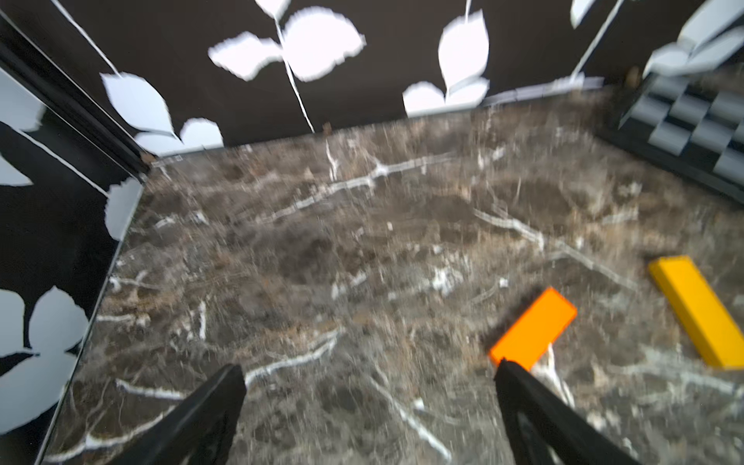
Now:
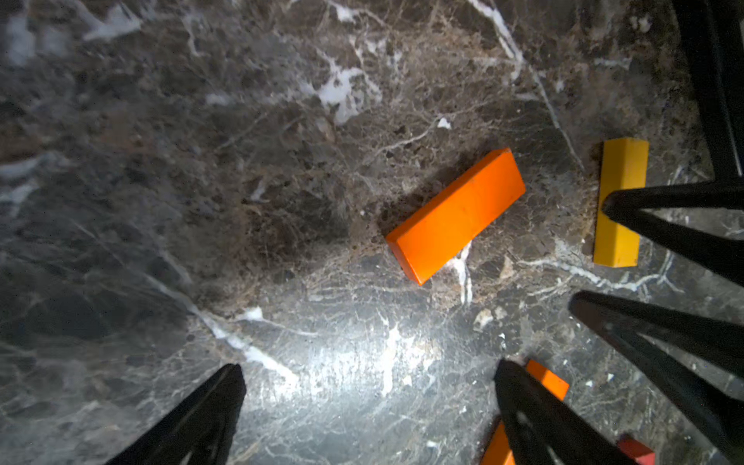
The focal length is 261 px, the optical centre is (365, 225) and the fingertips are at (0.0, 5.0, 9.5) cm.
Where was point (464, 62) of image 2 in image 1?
[503, 249]
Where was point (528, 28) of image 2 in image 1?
[539, 220]
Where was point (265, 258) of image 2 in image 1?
[420, 368]
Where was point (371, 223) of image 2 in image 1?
[475, 345]
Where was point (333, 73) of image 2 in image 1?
[436, 272]
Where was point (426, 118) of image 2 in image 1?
[491, 281]
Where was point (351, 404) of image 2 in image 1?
out of view
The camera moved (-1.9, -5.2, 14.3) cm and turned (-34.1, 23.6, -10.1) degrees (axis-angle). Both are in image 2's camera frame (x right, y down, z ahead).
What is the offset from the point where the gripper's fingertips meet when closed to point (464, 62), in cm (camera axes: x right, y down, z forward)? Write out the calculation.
In image 1: (503, 249)
Lens distortion: small
Without the rotation = (503, 249) rotated by (34.1, -23.6, 10.1) degrees = (398, 103)
Parallax in x = 398 − 464 = -66 px
Pixels from centre = 398 − 365 = 33 px
Depth = (focal length × move right − pixels from centre × move ahead) ÷ parallax = (261 × (-1.9) − 33 × 14.3) ÷ (-66) = (-495.9 − 471.9) ÷ (-66) = -967.8 ÷ (-66) = 14.7 cm
Right of the camera ≈ 5.6 cm
Down from the camera ≈ -8.6 cm
Offset = (right, down, depth) − fingertips = (5.6, -8.6, 14.7) − (0.0, 5.0, 9.5) = (5.6, -13.6, 5.2) cm
Between the fingers? no
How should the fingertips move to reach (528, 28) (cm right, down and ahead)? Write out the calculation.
In image 1: (539, 220)
Lens distortion: small
Without the rotation = (539, 220) rotated by (34.1, -23.6, 10.1) degrees = (437, 81)
Parallax in x = 437 − 528 = -91 px
Pixels from centre = 437 − 365 = 72 px
Depth = (focal length × move right − pixels from centre × move ahead) ÷ parallax = (261 × (-1.9) − 72 × 14.3) ÷ (-91) = (-495.9 − 1029.6) ÷ (-91) = -1525.5 ÷ (-91) = 16.8 cm
Right of the camera ≈ 10.5 cm
Down from the camera ≈ -11.9 cm
Offset = (right, down, depth) − fingertips = (10.5, -11.9, 16.8) − (0.0, 5.0, 9.5) = (10.5, -16.9, 7.3) cm
Between the fingers? no
